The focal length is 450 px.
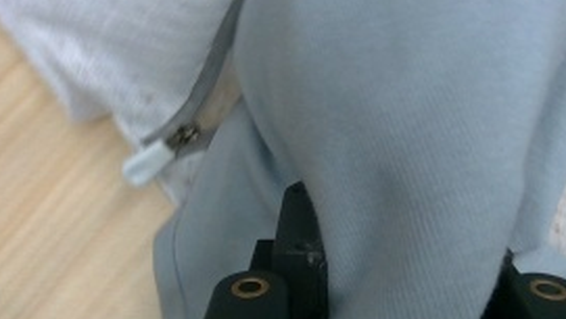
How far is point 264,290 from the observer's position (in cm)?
7.3

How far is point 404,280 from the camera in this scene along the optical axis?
6.9 centimetres

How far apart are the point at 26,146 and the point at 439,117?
0.184 meters

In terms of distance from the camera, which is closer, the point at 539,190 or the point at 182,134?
the point at 539,190

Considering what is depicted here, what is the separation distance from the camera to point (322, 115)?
0.272 feet

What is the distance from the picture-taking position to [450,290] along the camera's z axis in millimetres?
66

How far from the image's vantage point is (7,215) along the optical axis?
19.3 cm

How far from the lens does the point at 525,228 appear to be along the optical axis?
0.096m

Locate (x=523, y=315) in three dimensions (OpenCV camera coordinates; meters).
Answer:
(0.036, 0.023, 0.063)

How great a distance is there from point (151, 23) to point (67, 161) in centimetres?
7.0

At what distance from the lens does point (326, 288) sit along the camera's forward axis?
0.080 metres

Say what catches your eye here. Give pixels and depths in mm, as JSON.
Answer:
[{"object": "blue cloth", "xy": [412, 146], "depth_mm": 73}]

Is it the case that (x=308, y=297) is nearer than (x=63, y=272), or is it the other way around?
(x=308, y=297)

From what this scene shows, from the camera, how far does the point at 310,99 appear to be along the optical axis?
8.4 centimetres

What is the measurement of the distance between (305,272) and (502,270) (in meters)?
0.035

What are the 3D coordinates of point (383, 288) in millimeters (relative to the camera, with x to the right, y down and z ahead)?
(16, 21, 72)

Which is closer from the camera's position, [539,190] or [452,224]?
[452,224]
